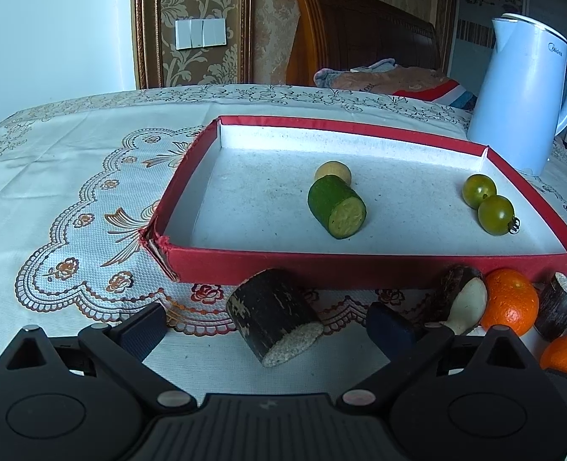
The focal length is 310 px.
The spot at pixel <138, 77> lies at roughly 70.4 cm from the camera.
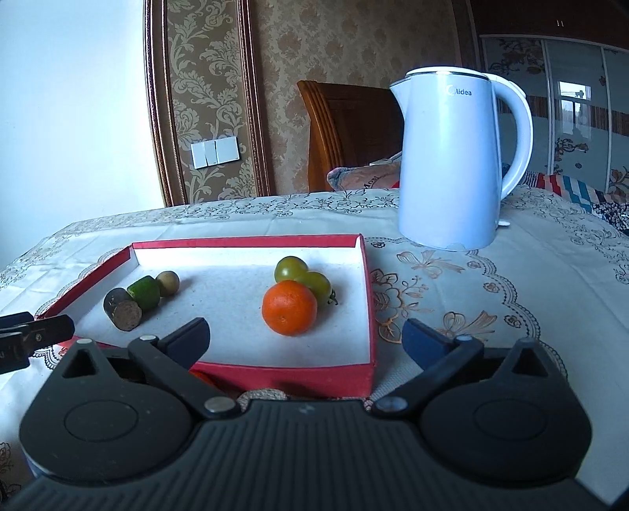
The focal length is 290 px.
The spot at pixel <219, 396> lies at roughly 5.9 cm from the camera.
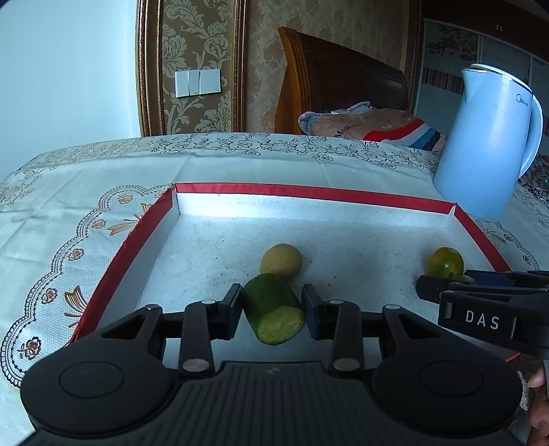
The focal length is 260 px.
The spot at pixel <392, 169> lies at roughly 40.0 cm from the camera.
